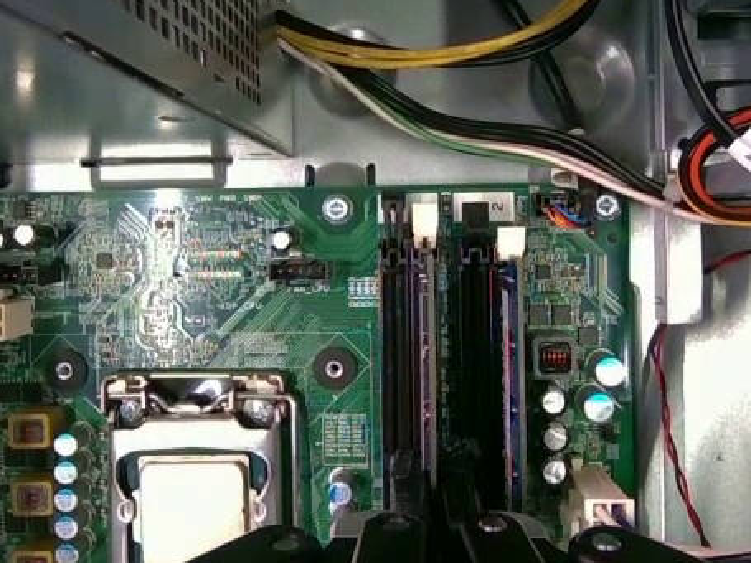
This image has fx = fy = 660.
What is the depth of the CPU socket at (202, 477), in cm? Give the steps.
Real size ≈ 5.0 cm
Edge pixels: (110, 482), (300, 472)
Size in pixels = √((300 − 110)² + (482 − 472)²) = 190 px
Depth = focal length × real size ÷ size in pixels = 660 × 5.0 ÷ 190 = 17.4 cm
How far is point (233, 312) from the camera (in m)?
0.179
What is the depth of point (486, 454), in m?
0.162
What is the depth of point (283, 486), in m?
0.175
